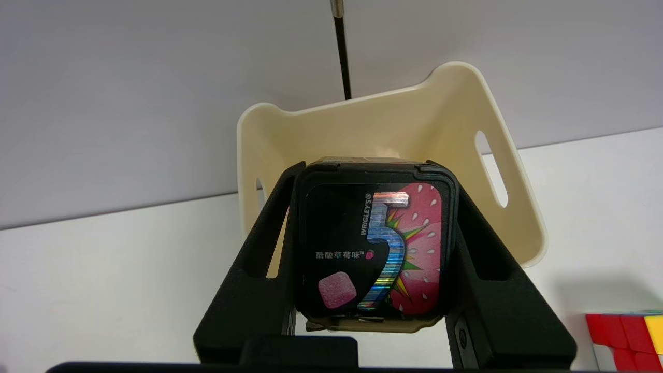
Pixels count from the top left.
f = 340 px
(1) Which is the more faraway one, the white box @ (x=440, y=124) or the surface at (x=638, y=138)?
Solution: The surface at (x=638, y=138).
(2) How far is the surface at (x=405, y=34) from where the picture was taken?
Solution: 15.2 centimeters.
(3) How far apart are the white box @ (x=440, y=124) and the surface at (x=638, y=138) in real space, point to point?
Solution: 18.8 centimeters.
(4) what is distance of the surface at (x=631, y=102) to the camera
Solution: 22.6 centimeters.
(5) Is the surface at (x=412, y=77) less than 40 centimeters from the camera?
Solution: Yes.
